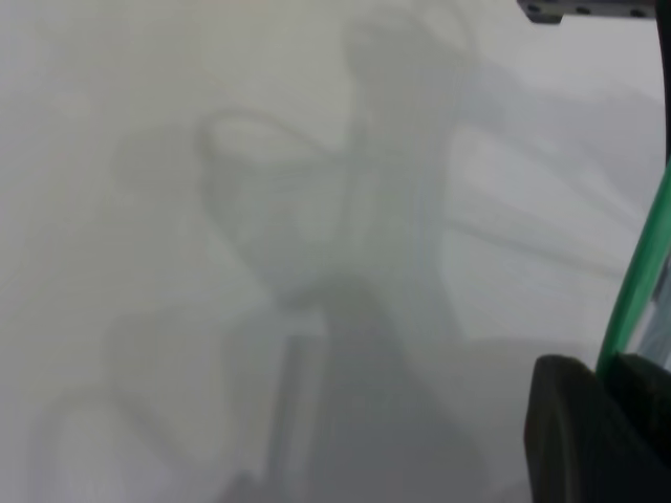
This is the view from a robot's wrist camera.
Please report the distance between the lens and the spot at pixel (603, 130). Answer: approximately 41.9 centimeters
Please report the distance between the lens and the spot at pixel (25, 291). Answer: approximately 24.3 centimeters
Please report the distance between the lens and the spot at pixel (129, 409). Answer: approximately 24.1 centimeters
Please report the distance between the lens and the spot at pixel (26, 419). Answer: approximately 22.5 centimeters
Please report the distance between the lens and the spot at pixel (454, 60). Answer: approximately 39.6 centimeters
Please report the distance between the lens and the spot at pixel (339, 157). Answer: approximately 33.2 centimeters
